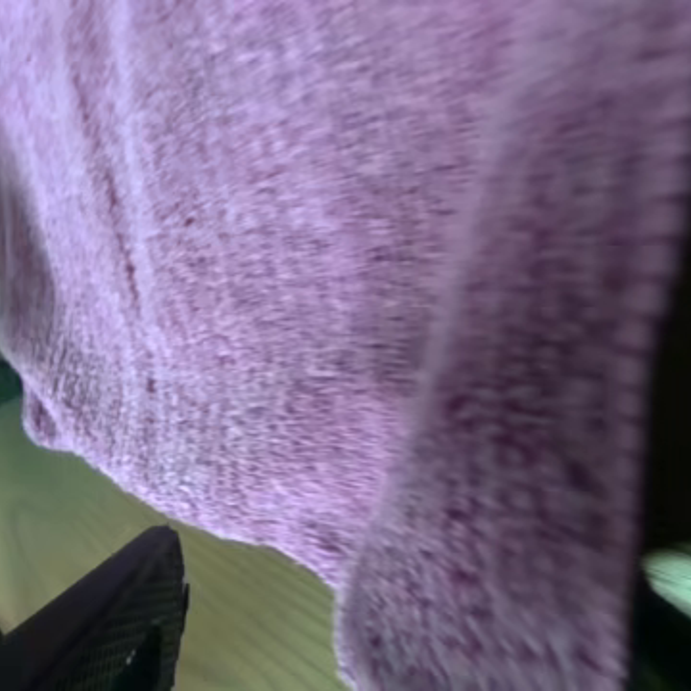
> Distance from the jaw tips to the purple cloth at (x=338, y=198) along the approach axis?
approx. 3.9 cm
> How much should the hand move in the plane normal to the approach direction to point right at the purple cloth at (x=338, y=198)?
left by 0.2 cm, then up by 4.8 cm
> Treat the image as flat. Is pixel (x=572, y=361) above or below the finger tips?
above
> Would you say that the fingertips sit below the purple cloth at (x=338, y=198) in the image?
yes
